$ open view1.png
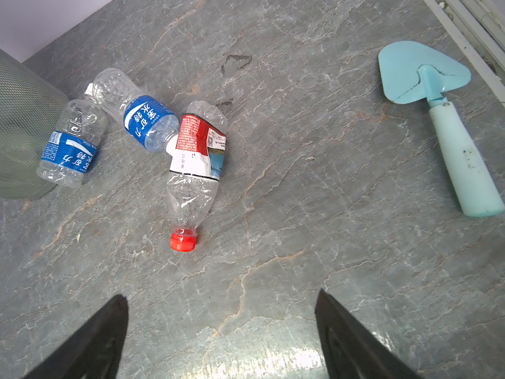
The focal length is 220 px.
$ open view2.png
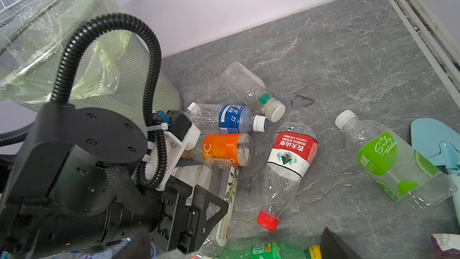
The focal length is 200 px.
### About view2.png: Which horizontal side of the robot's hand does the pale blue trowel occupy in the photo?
right

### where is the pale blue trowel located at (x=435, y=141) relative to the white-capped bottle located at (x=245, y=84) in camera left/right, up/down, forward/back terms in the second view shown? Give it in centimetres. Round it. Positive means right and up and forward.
27, -11, -14

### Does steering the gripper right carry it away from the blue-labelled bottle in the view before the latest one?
yes

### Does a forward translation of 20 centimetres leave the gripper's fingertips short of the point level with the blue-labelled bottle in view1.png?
yes

